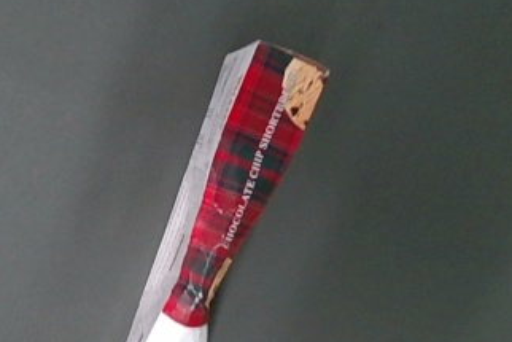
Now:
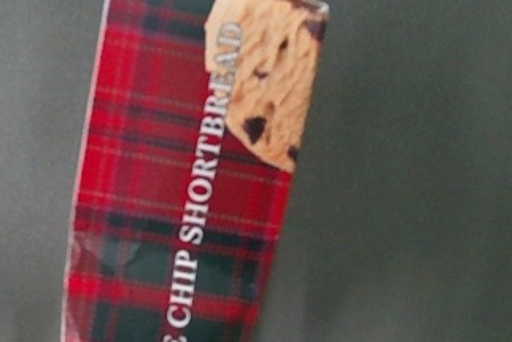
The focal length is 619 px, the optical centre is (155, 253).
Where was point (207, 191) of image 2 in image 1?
[272, 130]
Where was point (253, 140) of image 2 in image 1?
[292, 115]
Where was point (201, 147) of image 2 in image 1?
[273, 113]
